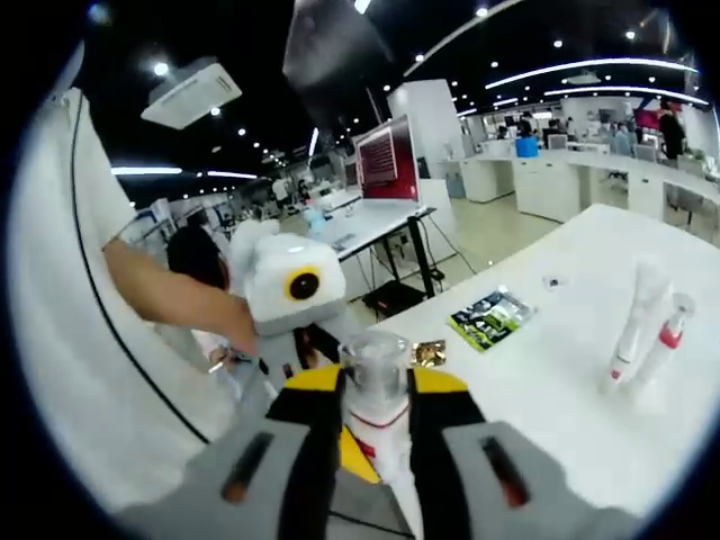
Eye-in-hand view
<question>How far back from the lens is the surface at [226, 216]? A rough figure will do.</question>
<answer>Somewhere near 4.7 m.</answer>
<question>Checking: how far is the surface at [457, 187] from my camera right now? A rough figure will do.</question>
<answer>I'd say 4.1 m.</answer>
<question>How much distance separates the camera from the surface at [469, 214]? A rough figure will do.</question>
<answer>It's about 3.4 m away.</answer>
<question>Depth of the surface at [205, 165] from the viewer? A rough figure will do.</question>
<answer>It's 3.9 m away.</answer>
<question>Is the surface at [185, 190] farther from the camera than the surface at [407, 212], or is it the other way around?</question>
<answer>Farther: the surface at [185, 190]</answer>
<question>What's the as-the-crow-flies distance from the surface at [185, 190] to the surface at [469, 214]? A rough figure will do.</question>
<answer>It's about 6.1 m.</answer>
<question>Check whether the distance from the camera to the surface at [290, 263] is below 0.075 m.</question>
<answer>nope</answer>
